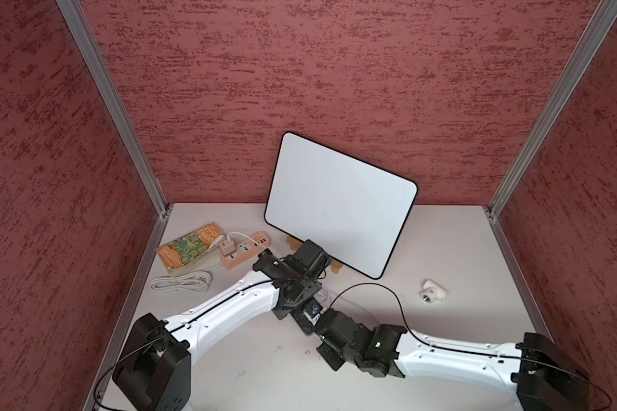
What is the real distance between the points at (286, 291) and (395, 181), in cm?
44.4
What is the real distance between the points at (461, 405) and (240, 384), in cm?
53.7
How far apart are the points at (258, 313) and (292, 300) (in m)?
0.080
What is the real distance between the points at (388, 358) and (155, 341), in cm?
35.4
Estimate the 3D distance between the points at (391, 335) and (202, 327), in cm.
31.4
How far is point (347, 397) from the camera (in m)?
0.828
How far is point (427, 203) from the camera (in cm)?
127.1
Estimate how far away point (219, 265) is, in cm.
105.3
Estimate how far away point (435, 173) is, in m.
1.164
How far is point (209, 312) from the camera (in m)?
0.498
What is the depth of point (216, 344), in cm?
51.0
